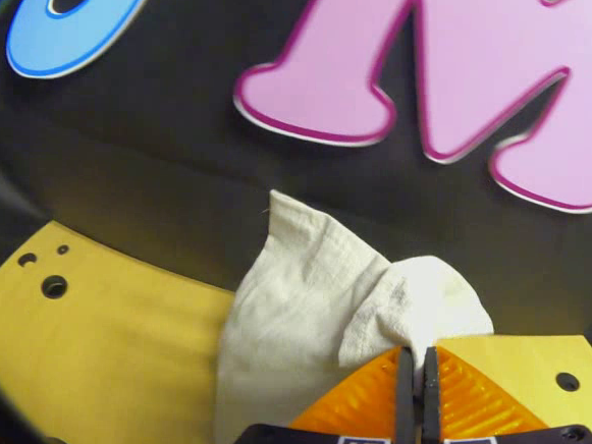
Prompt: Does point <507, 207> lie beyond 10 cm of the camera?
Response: yep

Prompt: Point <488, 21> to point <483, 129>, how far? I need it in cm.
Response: 9.9 cm

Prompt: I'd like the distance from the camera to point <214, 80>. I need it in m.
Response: 0.236 m

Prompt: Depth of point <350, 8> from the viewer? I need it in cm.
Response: 17.9 cm

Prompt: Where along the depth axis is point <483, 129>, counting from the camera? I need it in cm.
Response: 21.3 cm

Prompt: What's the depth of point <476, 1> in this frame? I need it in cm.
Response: 15.0 cm

